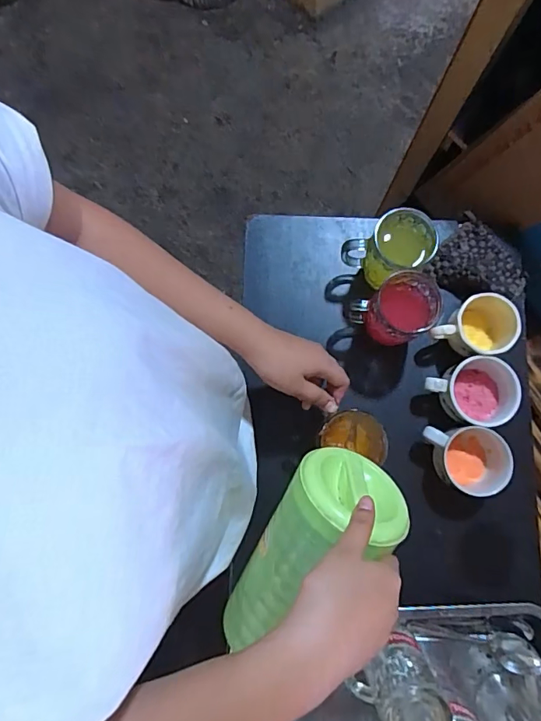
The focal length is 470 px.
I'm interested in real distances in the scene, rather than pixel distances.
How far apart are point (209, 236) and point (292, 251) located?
77.6cm

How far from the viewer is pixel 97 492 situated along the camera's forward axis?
0.254m

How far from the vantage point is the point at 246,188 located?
1.382m

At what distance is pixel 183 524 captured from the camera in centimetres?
32.3

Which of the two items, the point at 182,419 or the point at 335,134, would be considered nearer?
the point at 182,419

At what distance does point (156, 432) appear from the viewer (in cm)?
29.4

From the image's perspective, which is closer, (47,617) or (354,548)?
(47,617)

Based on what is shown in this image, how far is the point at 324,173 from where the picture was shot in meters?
1.344

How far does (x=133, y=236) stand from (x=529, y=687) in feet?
2.251

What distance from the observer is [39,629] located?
222 mm

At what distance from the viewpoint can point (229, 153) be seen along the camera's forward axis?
1392 mm

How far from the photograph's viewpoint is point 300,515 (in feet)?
1.393

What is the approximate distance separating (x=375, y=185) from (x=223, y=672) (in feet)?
4.121

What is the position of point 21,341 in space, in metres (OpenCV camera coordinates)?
(-0.113, -0.010, 0.229)

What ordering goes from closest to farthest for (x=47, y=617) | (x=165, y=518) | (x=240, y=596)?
(x=47, y=617) < (x=165, y=518) < (x=240, y=596)

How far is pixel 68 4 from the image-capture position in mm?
1386

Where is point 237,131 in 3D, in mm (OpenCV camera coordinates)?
(-89, -699, 1392)

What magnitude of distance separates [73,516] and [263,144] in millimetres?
1361

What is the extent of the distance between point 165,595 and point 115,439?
0.342 feet

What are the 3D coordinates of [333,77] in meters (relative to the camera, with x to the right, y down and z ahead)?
(0.206, -0.885, 1.397)

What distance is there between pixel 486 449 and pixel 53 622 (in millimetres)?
534

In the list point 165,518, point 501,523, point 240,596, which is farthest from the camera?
point 501,523

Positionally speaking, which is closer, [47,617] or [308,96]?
[47,617]
